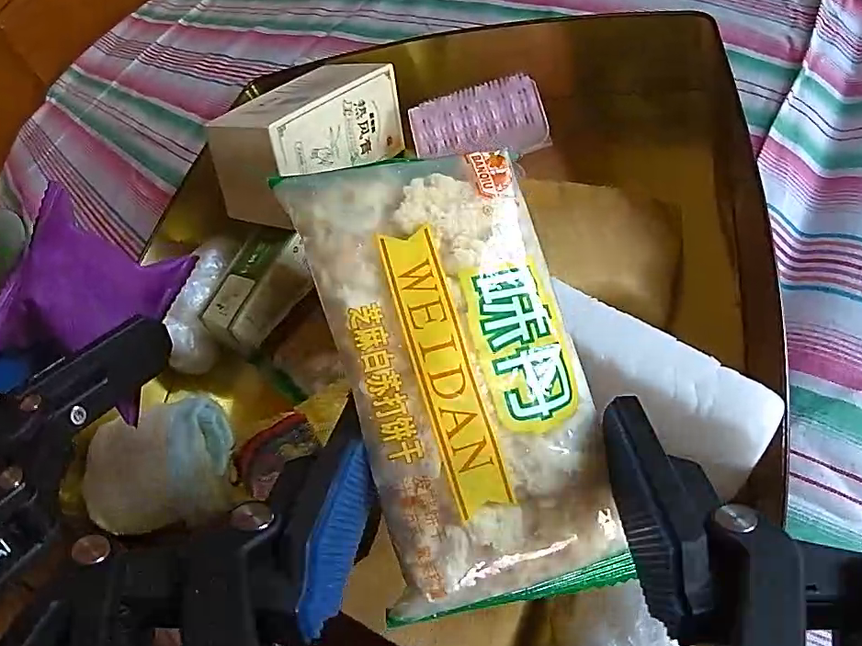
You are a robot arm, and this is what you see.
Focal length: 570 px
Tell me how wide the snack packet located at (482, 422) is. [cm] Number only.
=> 4.6
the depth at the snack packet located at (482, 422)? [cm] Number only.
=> 10.8
